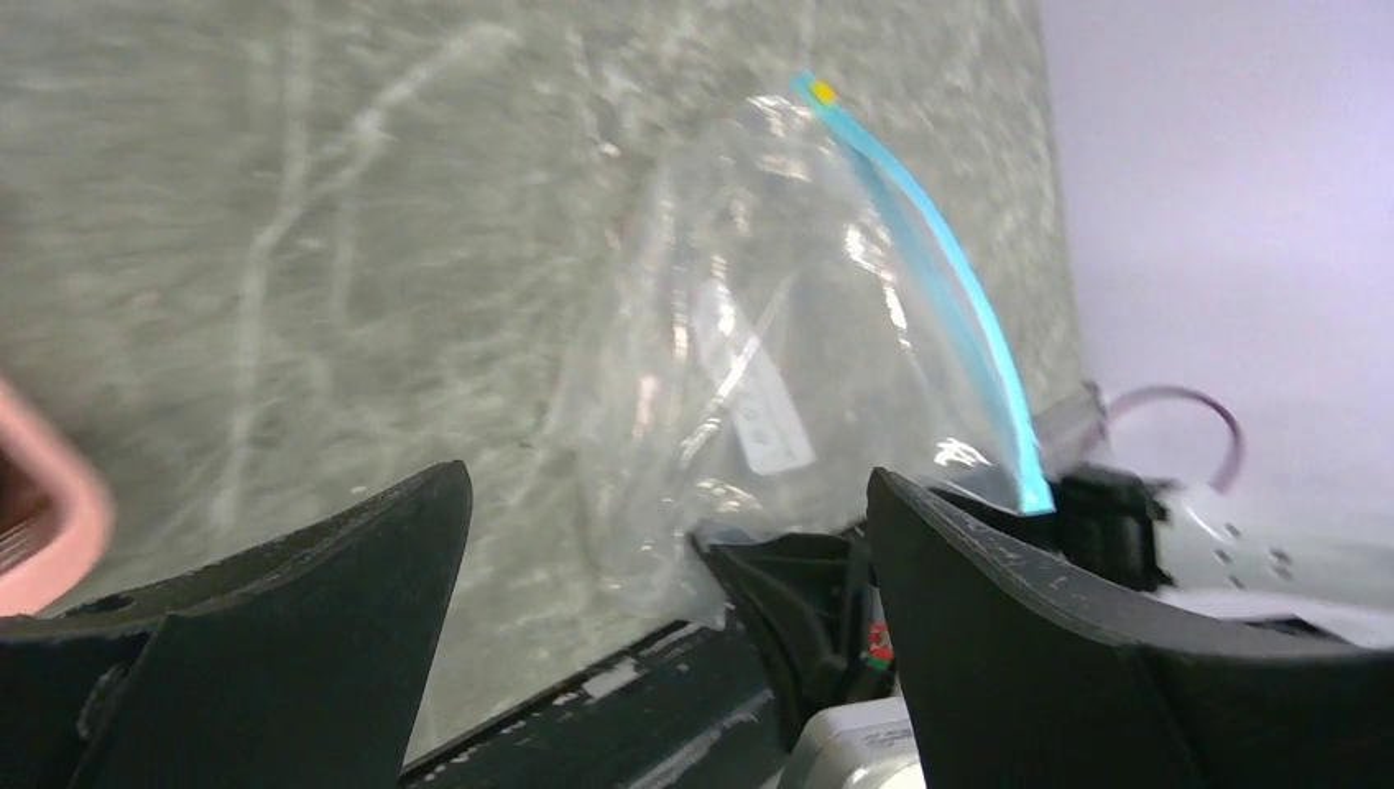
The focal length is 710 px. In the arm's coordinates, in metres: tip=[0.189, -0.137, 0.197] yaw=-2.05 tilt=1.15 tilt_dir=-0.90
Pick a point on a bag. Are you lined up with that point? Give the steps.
Bag: pixel (666, 477)
Spot straight below the gripper: (369, 472)
Error right in the picture ≈ 0.154 m
Error up in the picture ≈ -0.002 m
Picture right, in the arm's axes = (cos(yaw), sin(yaw)) = (cos(-2.05), sin(-2.05)) = (-0.461, -0.887)
Picture up, in the arm's axes = (-sin(yaw), cos(yaw)) = (0.887, -0.461)
Move = error right × picture right + error up × picture up = 0.154 × (-0.461, -0.887) + (-0.002) × (0.887, -0.461) = (-0.073, -0.136) m
New position = tip + move = (0.189, -0.137) + (-0.073, -0.136) = (0.116, -0.273) m
Length of the move = √((-0.073)² + (-0.136)²) = 0.154 m
Lined up (within 0.02 m)? 0.154 ≥ 0.02, so no
